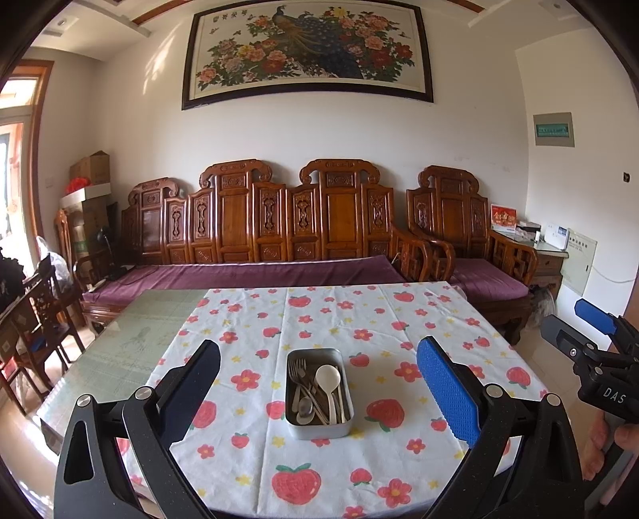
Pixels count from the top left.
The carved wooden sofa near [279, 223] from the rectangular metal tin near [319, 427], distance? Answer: 134.6cm
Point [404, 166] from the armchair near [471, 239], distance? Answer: 72.8cm
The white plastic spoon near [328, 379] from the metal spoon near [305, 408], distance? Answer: 8.6cm
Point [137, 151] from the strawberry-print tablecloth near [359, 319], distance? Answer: 203.4cm
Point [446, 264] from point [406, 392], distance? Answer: 77.9cm
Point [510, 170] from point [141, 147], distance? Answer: 300.7cm
